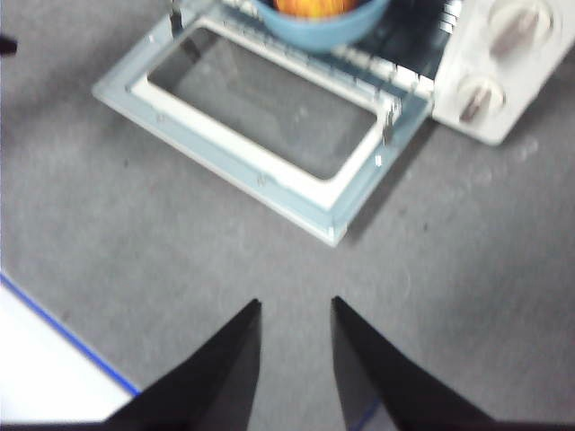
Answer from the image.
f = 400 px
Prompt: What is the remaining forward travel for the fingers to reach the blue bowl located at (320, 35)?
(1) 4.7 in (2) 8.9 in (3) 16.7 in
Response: (2)

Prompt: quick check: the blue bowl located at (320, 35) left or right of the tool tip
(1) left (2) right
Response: (2)

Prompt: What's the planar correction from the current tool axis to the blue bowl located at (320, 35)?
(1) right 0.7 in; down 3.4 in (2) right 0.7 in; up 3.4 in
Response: (2)

